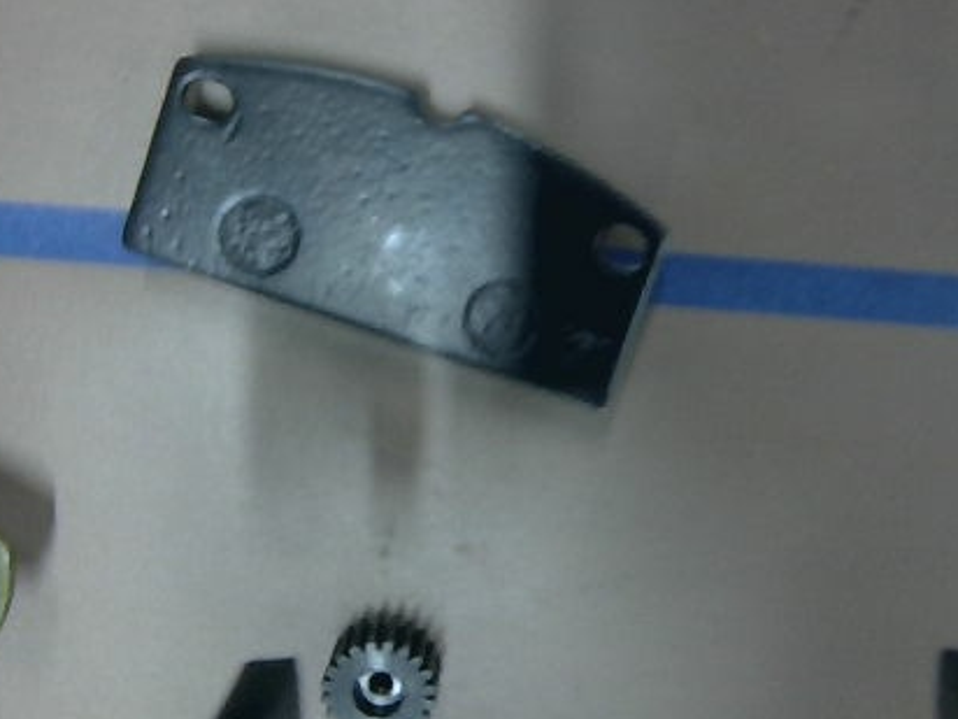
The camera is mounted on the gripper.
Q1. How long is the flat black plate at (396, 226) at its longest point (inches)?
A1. It measures roughly 3.5 inches.

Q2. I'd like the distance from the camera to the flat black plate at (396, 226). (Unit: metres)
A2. I'd say 0.187 metres.

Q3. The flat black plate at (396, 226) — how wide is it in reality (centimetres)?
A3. 4.0 centimetres or so.

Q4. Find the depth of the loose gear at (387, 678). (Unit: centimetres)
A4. Depth: 21.1 centimetres.

